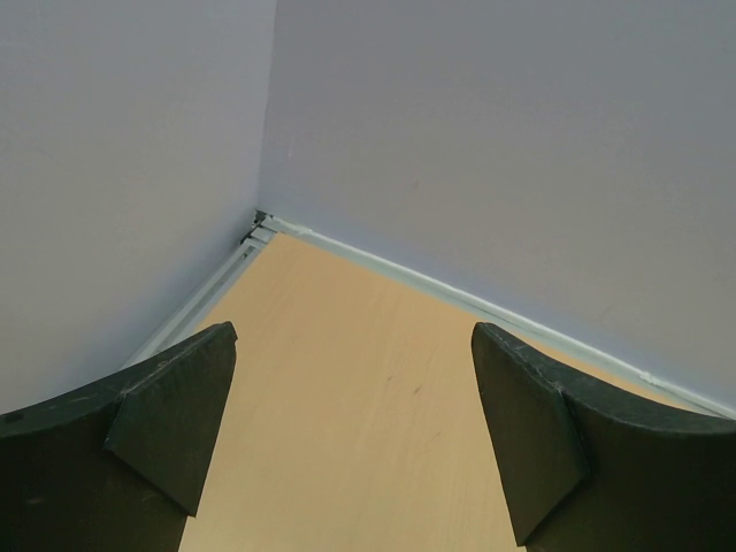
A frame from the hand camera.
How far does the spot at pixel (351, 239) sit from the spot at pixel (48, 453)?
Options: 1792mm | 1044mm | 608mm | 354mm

608mm

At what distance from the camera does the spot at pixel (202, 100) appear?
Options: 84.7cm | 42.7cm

42.7cm

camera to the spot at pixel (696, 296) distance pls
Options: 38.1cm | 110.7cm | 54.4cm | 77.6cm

54.4cm

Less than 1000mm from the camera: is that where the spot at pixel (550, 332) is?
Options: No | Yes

Yes

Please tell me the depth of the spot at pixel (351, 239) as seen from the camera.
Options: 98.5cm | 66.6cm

66.6cm

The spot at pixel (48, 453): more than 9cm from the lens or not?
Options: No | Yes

No

